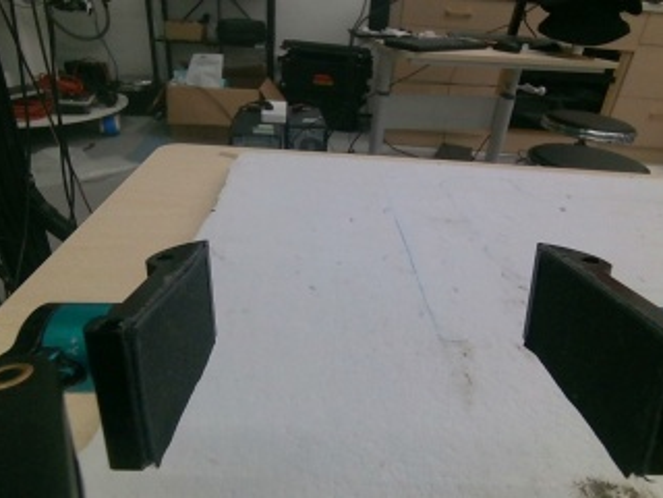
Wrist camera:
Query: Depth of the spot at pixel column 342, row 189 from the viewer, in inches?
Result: The depth is 14.6 in.
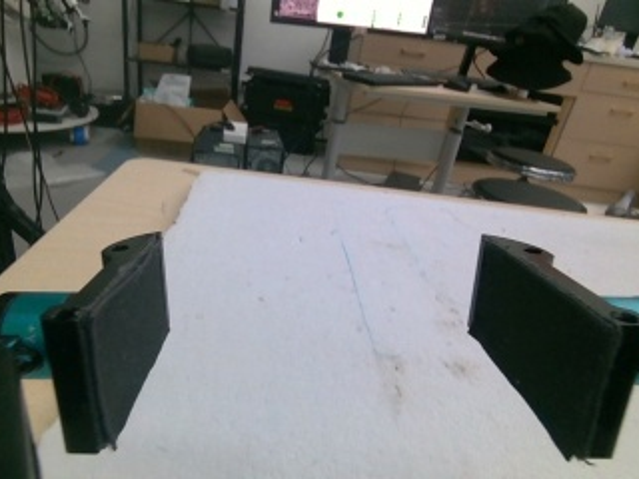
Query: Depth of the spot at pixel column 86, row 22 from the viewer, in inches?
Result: The depth is 94.4 in.
